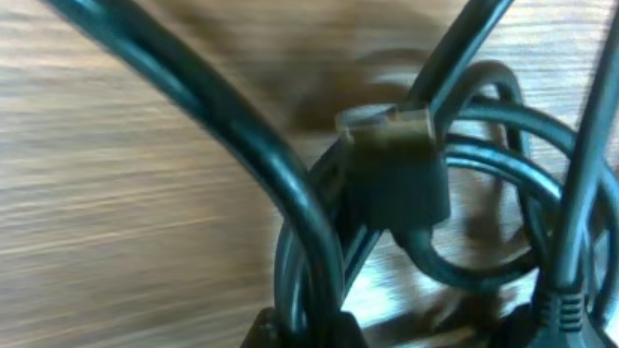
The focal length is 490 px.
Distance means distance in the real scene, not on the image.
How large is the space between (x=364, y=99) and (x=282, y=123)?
0.075 ft

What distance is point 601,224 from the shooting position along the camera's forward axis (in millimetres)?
150

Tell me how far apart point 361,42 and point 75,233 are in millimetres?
77

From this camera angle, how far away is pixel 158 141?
101 mm

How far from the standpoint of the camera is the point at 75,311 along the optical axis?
3.95 inches

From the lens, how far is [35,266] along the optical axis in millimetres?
95

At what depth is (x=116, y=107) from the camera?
96 millimetres

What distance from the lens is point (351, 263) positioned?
104 mm

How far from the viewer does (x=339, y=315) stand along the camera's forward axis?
0.09m

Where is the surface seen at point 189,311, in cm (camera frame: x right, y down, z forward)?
(-2.8, 3.1, 11.2)

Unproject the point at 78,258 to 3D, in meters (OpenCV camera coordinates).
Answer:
(-0.047, 0.017, 0.098)

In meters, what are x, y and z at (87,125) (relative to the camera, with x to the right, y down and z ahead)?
(-0.043, -0.010, 0.094)

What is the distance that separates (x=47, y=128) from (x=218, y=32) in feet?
0.13

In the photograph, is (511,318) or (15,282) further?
(511,318)

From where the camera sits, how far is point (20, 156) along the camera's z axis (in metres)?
0.09

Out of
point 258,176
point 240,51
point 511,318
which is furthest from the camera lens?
point 511,318

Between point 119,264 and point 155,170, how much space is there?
2.1 cm

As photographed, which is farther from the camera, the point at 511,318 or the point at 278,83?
the point at 511,318

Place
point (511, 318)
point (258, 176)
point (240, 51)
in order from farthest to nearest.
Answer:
1. point (511, 318)
2. point (240, 51)
3. point (258, 176)

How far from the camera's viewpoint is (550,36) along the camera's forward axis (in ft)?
0.48

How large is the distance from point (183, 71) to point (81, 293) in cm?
5.4

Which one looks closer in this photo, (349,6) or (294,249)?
(294,249)

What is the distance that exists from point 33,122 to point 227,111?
39mm
